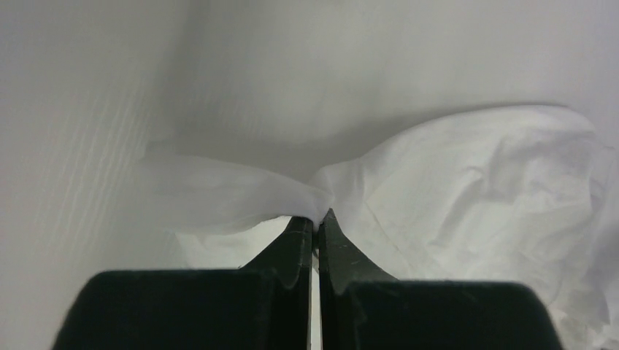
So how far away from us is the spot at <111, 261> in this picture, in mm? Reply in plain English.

The distance from the camera to the spot at <111, 261> is 210 mm.

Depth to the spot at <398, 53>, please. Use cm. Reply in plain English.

The z-distance from the camera to the spot at <398, 53> is 24.2 cm.

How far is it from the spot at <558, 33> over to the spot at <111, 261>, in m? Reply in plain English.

As the crow flies, the spot at <558, 33> to the spot at <111, 261> is 0.414 m.

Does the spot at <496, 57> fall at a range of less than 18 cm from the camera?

no

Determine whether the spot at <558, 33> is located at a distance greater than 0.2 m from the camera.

yes

